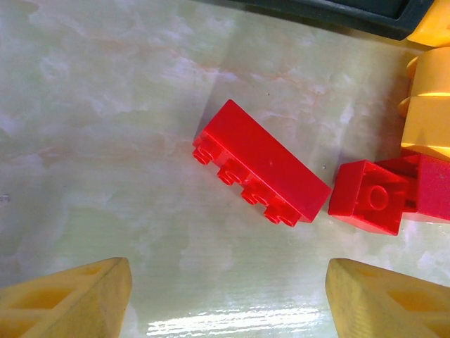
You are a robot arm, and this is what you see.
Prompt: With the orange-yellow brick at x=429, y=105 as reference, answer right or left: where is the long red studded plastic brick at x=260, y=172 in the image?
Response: left

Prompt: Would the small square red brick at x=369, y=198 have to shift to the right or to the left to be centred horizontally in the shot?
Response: left

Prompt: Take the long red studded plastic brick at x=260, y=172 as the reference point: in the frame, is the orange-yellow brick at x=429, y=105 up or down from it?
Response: up

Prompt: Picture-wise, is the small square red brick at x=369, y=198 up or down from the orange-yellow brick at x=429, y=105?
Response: down

